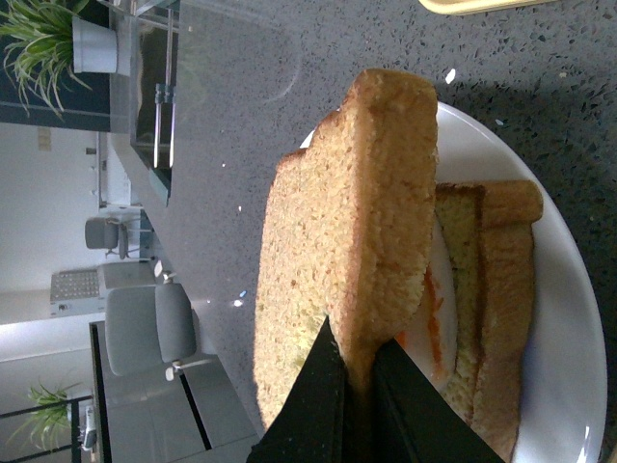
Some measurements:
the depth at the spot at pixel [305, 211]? approx. 4.9 inches
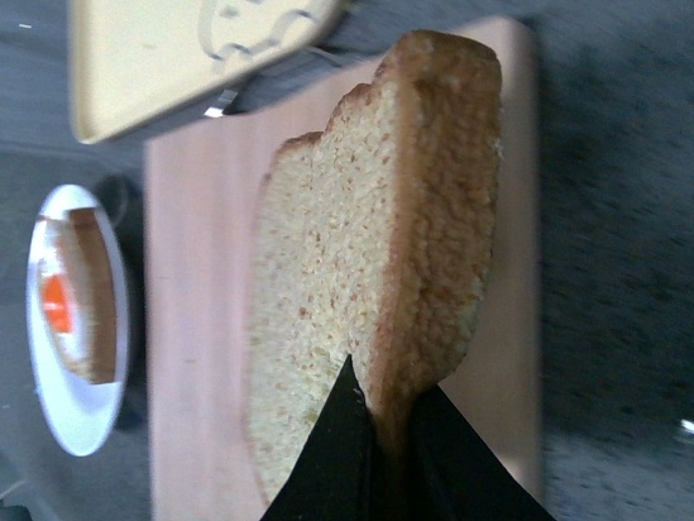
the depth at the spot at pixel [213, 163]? approx. 10.2 inches
